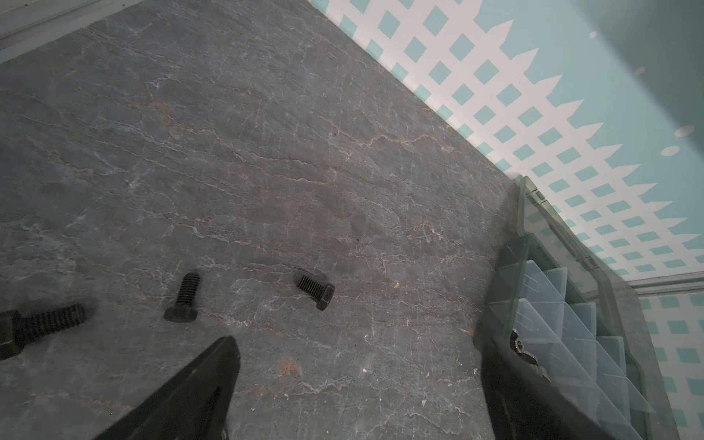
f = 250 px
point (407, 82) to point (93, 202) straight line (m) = 0.483
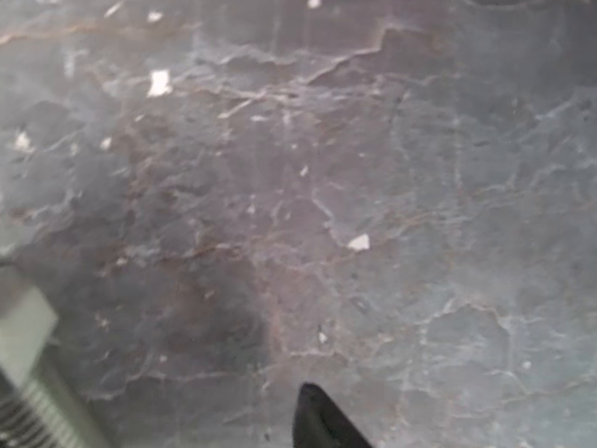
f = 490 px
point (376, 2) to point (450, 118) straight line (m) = 0.028
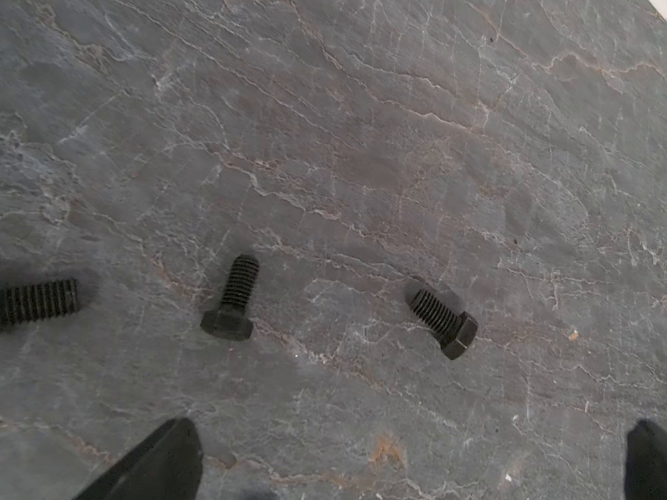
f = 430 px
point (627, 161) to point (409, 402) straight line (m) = 0.253
